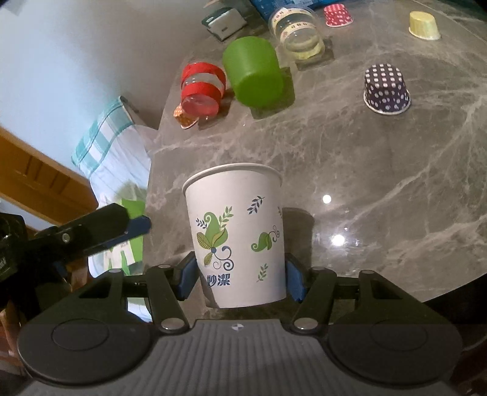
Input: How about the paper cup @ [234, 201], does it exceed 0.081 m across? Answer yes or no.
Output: no
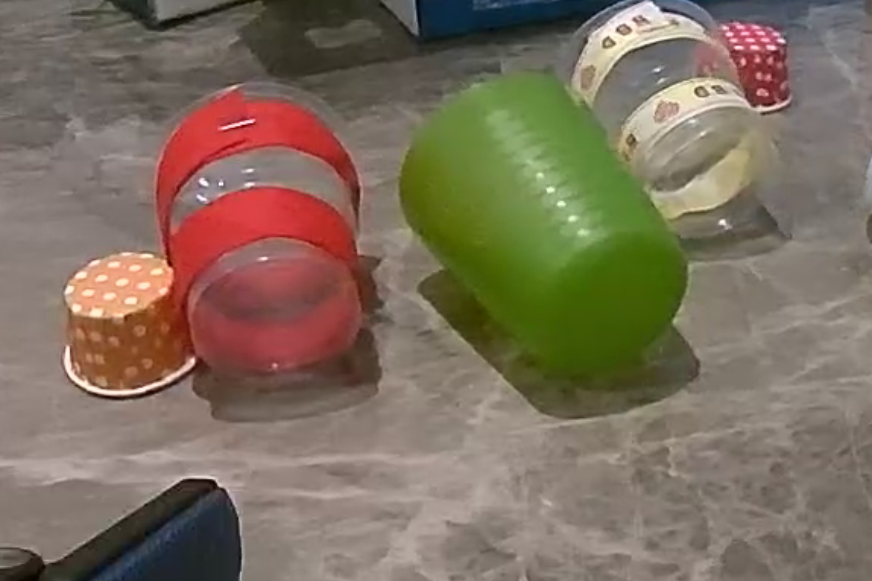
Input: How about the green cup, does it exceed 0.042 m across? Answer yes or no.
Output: yes
